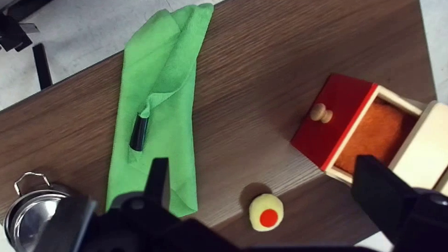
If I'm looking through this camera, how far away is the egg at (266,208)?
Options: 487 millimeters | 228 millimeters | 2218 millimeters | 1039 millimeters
487 millimeters
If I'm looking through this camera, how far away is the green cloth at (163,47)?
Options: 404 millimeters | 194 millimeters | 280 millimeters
404 millimeters
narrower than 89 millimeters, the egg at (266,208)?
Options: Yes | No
Yes
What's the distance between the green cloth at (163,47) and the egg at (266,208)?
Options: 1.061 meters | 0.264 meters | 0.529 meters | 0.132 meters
0.264 meters
